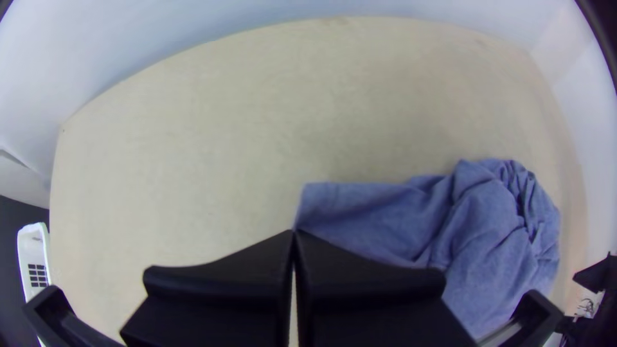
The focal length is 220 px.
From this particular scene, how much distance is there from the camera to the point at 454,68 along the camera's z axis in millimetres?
234

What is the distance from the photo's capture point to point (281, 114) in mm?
228

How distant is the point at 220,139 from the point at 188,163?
0.04 m

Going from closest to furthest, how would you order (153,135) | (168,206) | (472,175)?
1. (472,175)
2. (168,206)
3. (153,135)

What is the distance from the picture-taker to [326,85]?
0.23 m

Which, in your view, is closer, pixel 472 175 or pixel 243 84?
pixel 472 175

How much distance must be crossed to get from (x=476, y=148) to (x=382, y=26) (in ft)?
0.73

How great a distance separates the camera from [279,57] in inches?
9.88

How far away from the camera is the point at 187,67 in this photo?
0.860ft

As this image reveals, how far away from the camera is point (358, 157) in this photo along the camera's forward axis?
0.21 m

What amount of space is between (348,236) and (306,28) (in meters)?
0.28

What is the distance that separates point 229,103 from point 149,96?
13.9 cm

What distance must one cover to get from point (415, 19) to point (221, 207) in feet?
1.37

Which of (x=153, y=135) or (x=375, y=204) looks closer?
(x=375, y=204)

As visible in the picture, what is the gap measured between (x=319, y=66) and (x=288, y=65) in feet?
0.12

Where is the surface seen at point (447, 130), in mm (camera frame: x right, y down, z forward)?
(180, -55, 210)

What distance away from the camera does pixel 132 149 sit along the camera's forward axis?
23.5 centimetres

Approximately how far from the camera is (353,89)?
23.0 cm

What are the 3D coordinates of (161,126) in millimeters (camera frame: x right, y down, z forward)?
(-165, -65, 239)

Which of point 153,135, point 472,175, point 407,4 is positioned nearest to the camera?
point 472,175

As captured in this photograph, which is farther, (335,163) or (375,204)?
(335,163)

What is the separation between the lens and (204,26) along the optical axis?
263 mm

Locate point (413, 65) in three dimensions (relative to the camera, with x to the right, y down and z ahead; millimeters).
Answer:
(161, -151, 237)
